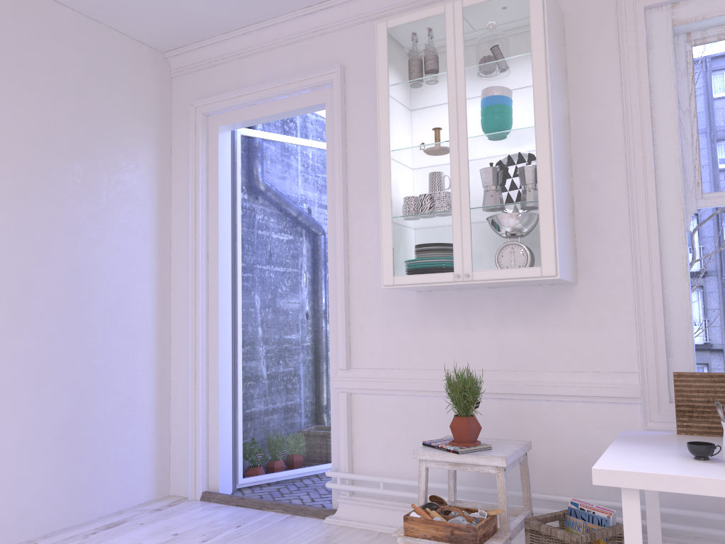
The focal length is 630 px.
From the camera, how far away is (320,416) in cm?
452

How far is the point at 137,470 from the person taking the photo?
3.85m

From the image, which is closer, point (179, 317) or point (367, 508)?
point (367, 508)

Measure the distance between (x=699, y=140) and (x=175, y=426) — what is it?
134 inches

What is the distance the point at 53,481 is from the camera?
11.0 ft

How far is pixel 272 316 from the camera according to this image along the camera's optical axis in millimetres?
4355

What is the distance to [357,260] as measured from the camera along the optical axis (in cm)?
350

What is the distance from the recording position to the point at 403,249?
292 cm

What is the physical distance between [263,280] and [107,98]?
151 cm

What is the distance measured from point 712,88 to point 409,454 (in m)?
2.26

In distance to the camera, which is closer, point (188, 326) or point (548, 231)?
point (548, 231)

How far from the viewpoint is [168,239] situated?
13.7 feet

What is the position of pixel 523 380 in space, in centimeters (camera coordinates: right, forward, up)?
(77, 300, -52)

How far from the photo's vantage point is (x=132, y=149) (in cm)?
397

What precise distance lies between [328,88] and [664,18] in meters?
1.80

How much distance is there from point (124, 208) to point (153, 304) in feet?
2.07

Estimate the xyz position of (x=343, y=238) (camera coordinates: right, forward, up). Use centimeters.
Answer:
(-10, 350, 19)

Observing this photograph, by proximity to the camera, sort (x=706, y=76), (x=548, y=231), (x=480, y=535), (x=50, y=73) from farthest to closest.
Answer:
(x=50, y=73) > (x=706, y=76) > (x=548, y=231) > (x=480, y=535)

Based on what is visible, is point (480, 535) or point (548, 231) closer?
point (480, 535)

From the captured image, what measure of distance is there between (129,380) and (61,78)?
180 centimetres

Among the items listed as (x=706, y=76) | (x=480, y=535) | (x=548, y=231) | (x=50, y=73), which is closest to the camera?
(x=480, y=535)

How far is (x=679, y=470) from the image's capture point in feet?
5.98

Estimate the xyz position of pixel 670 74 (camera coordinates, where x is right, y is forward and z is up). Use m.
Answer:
(1.38, 2.81, 0.89)
